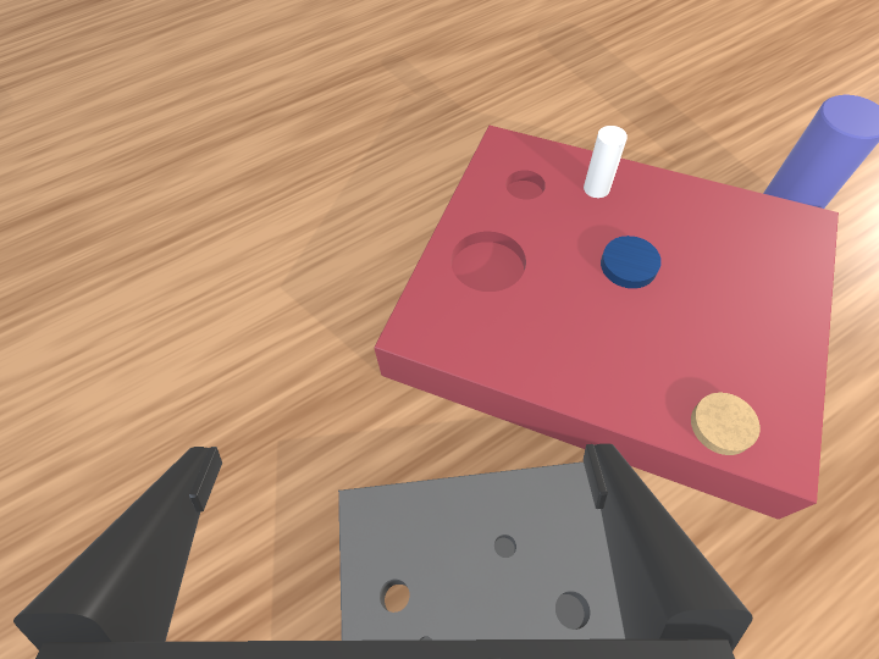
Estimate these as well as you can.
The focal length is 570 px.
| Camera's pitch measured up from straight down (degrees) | 30 |
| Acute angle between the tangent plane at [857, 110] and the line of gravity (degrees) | 90 |
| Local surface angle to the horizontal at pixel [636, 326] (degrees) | 0 |
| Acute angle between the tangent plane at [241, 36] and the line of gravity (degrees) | 90 |
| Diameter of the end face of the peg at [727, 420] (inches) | 1 |
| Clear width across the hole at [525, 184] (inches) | 1 |
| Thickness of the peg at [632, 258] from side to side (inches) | 1 |
